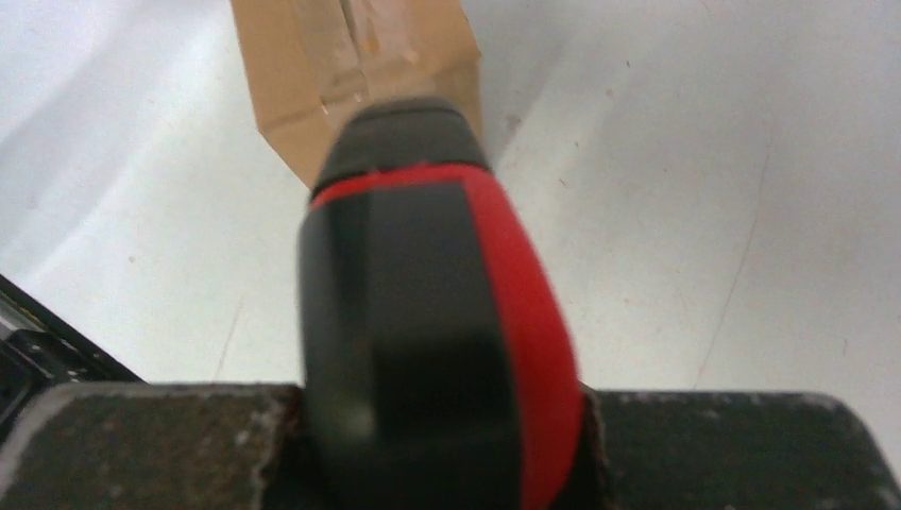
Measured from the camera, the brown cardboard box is 194mm away.
